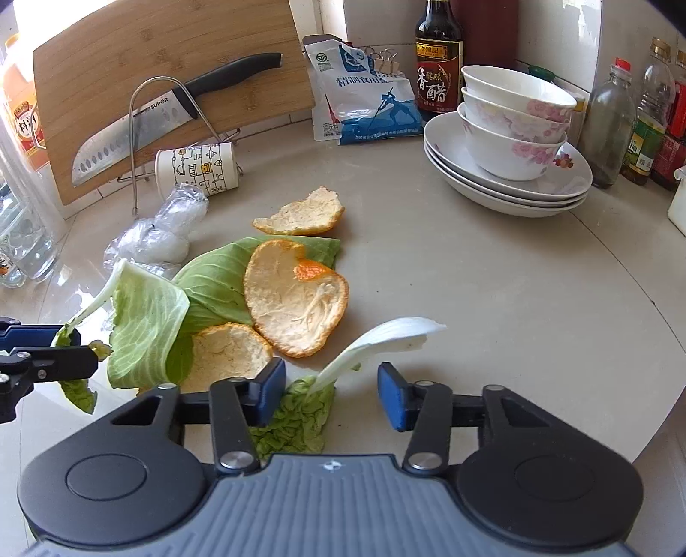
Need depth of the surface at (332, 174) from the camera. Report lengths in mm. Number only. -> 326
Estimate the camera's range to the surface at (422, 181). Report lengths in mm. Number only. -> 302
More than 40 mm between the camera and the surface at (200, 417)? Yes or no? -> Yes.
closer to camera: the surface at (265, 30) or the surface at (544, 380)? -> surface at (544, 380)
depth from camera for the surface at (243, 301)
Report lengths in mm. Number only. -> 206
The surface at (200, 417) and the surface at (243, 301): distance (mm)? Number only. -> 125
